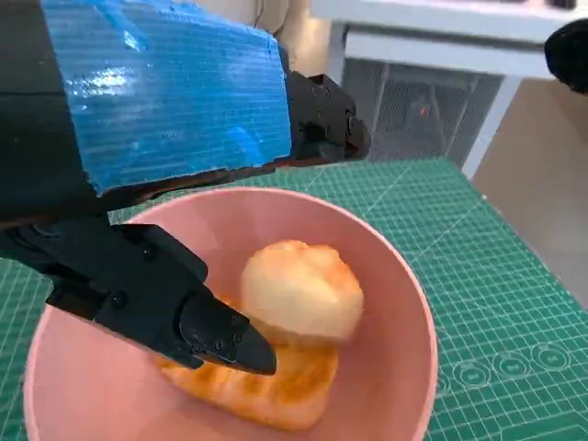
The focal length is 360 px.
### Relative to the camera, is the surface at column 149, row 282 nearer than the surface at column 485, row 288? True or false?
True.

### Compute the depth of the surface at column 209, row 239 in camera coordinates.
In camera coordinates, the surface at column 209, row 239 has a depth of 25.2 centimeters.

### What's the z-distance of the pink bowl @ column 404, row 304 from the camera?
The distance between the lens and the pink bowl @ column 404, row 304 is 20.9 centimeters.

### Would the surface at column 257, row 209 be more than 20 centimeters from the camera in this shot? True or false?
True.

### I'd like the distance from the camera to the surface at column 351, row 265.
The camera is separated from the surface at column 351, row 265 by 24.7 centimeters.

